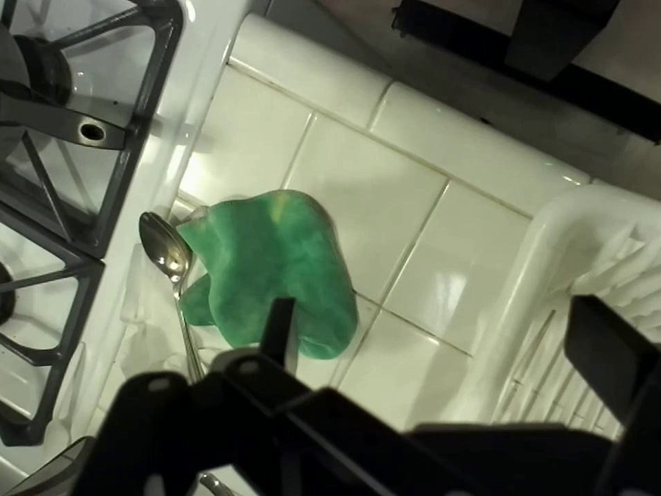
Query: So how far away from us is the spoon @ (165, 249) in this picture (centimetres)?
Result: About 40.6 cm
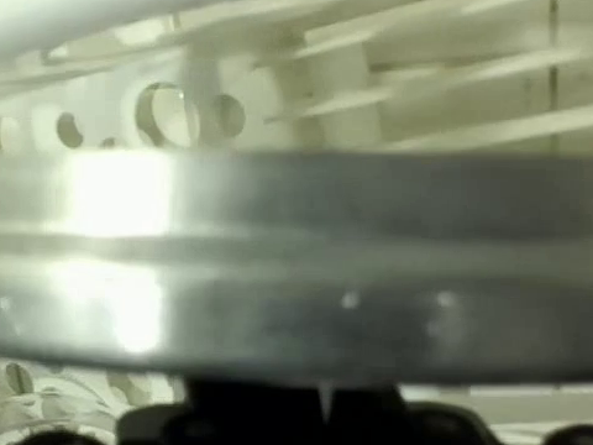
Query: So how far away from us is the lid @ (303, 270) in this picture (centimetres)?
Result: About 9.4 cm
